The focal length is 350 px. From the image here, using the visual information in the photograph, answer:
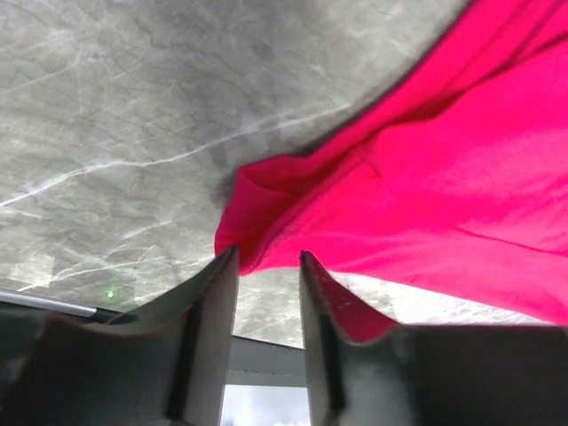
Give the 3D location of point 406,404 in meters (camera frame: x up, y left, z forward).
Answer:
(-0.019, -0.012, 0.034)

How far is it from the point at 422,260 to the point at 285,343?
0.196 m

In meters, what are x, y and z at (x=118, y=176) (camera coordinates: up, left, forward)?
(0.016, 0.066, 0.140)

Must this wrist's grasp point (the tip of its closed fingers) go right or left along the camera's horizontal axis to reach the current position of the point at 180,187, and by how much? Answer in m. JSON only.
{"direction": "left", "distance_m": 0.039}

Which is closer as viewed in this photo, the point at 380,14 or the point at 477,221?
the point at 380,14

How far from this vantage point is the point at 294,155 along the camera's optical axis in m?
0.149

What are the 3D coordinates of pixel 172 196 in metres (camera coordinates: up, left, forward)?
(0.008, 0.049, 0.155)

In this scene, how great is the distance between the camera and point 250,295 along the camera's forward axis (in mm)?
255

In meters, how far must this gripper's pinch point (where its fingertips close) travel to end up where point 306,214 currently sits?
0.025

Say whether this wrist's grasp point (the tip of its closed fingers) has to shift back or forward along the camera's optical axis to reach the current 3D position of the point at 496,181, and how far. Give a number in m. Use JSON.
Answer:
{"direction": "forward", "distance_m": 0.026}

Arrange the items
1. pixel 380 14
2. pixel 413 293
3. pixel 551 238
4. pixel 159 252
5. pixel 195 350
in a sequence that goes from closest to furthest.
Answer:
pixel 195 350, pixel 380 14, pixel 159 252, pixel 551 238, pixel 413 293

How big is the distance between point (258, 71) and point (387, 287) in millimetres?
230

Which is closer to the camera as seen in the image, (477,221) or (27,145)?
(27,145)

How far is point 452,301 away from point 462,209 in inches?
8.36

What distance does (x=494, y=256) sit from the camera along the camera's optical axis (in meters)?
0.243

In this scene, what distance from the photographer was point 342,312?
0.082 metres

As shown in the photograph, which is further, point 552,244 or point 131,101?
point 552,244

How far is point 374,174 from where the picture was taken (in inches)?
5.93

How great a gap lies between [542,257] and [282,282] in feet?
0.627

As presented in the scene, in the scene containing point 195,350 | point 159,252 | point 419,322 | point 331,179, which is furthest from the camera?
point 419,322

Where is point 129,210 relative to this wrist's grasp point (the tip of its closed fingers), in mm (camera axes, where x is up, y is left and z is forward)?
(20, 64, 8)

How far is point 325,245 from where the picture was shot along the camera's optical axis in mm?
190

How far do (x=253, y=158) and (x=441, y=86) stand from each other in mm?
78

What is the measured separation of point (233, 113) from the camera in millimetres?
126

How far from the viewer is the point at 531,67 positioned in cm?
12.6

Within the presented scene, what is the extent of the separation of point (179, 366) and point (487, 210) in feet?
0.605

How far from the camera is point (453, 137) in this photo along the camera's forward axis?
14.5cm
